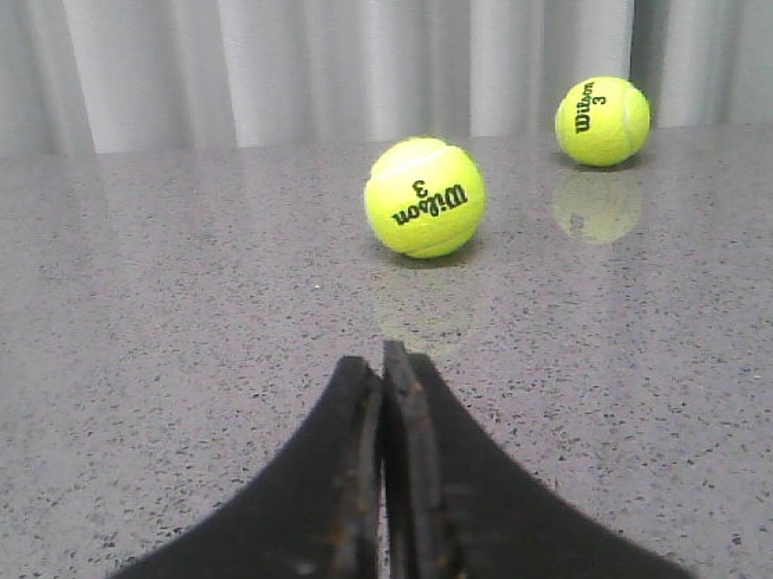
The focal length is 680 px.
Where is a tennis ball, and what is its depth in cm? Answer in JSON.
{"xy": [423, 199], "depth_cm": 35.8}
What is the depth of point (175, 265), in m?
0.407
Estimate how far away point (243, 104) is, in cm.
64.4
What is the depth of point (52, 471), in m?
0.244
